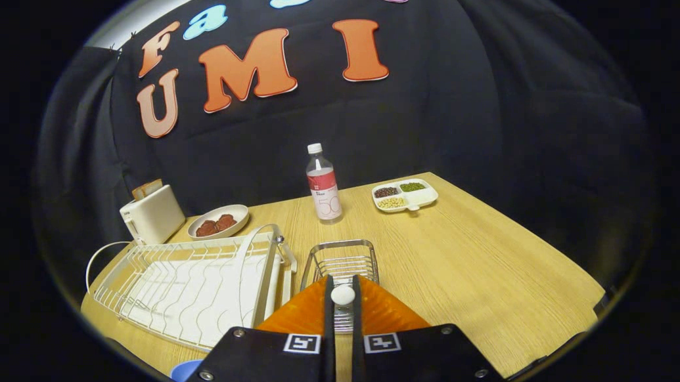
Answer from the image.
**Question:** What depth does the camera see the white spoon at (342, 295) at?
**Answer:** 11.0 cm from the camera.

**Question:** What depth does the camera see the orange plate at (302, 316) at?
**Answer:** 9.0 cm from the camera.

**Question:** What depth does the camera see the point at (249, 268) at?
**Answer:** 31.6 cm from the camera.

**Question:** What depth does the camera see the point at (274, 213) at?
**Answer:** 55.2 cm from the camera.

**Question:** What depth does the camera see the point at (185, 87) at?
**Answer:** 54.0 cm from the camera.

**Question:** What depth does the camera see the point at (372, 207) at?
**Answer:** 48.8 cm from the camera.

